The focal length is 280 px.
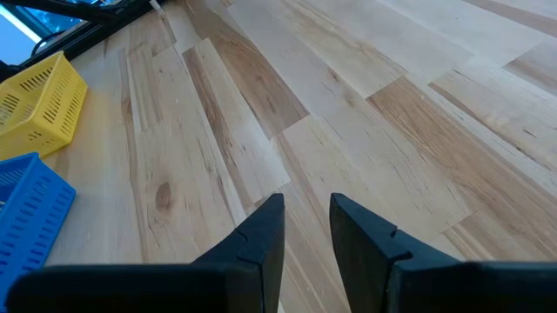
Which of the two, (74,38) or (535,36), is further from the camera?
(74,38)

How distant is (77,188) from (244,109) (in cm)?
21.0

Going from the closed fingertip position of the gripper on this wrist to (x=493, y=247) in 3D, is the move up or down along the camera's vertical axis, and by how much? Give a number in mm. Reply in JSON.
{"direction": "down", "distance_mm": 31}

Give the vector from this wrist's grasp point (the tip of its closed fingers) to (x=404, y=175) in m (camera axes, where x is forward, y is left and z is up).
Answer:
(0.083, -0.072, 0.006)

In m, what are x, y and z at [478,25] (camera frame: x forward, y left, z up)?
(0.239, -0.166, 0.112)

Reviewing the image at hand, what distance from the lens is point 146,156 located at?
0.300 metres

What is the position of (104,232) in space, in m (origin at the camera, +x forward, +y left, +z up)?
(0.262, 0.167, -0.071)

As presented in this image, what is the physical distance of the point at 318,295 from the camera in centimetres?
17.1

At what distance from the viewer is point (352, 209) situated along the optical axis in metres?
0.090

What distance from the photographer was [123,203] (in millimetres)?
275

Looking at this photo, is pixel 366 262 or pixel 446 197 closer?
pixel 366 262

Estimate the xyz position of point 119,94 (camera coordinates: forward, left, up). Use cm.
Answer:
(39.7, 23.1, 8.9)

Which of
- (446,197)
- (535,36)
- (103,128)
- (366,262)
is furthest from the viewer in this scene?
(103,128)

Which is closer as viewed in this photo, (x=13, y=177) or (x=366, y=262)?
(x=366, y=262)

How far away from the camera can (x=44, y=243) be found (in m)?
0.264

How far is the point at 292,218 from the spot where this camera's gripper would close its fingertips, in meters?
0.098

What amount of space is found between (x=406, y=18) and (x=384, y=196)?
7.49 inches

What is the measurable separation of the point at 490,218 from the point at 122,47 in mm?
558

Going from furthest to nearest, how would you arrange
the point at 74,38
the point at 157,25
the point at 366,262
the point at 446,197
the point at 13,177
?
the point at 74,38, the point at 157,25, the point at 13,177, the point at 446,197, the point at 366,262

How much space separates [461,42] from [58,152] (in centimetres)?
47.3

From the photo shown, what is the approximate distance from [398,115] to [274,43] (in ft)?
0.587

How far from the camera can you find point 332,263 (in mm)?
178

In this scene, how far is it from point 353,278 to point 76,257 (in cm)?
28.1

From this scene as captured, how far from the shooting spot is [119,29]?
53.5 centimetres

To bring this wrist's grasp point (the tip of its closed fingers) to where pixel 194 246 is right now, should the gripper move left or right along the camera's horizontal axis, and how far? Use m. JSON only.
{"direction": "left", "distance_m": 0.080}

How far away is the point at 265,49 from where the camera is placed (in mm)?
330

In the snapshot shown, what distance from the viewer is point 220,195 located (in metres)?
0.238
